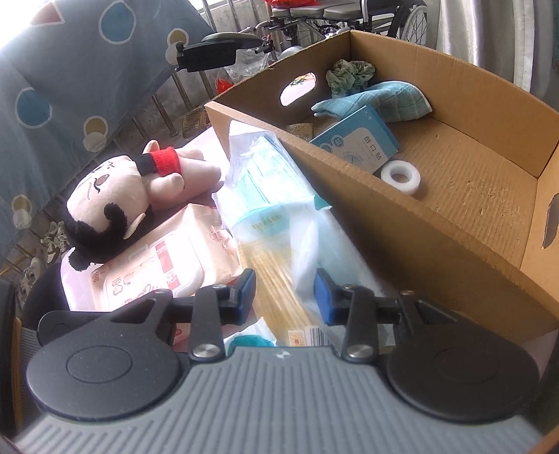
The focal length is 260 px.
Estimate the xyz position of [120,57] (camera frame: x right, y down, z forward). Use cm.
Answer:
(-75.2, -72.6, 88.2)

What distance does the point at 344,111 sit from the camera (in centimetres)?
31.9

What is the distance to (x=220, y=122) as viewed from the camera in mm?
262

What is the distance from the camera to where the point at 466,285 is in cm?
14.2

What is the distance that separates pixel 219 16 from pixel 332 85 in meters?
1.259

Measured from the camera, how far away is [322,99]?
0.388m

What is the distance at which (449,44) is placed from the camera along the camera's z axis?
1.781 feet

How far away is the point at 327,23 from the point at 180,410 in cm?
140.4

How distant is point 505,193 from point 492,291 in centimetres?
22.7

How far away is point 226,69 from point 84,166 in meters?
0.885

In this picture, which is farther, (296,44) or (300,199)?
(296,44)

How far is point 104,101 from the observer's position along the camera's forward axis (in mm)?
950

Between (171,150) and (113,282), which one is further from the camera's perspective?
(171,150)

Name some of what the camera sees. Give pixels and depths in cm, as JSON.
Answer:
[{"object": "swab bag", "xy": [280, 272], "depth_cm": 19.4}]

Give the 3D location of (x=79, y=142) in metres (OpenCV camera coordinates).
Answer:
(-0.978, -0.347, 0.956)

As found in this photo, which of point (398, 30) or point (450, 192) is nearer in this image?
point (450, 192)

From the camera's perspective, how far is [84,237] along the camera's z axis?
0.224 metres

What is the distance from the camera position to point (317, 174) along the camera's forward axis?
195 mm
